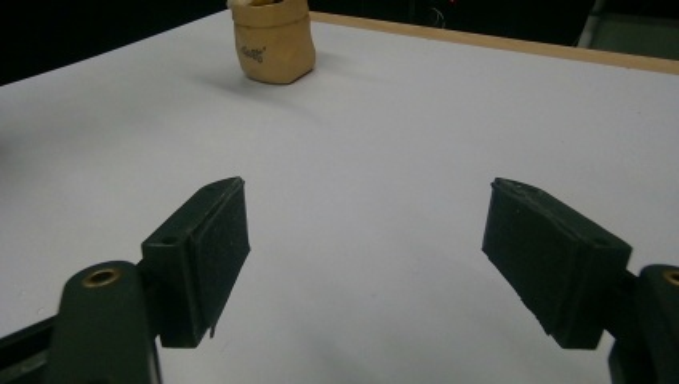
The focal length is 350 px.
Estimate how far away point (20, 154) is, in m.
0.300
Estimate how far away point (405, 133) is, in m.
0.269
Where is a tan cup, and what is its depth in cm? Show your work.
Location: (273, 26)
Edges: (235, 46), (312, 36)
Size in the image = sqrt((312 - 235)^2 + (46 - 36)^2) = 78 px
Real size: about 7.8 cm
Depth = focal length * real size / size in the image = 350 * 7.8 / 78 = 35.0 cm
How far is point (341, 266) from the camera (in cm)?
18.1
